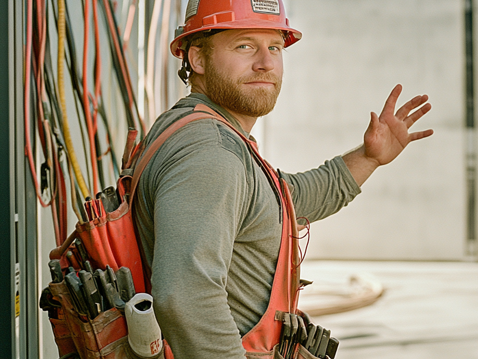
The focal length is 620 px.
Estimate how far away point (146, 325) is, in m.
1.341
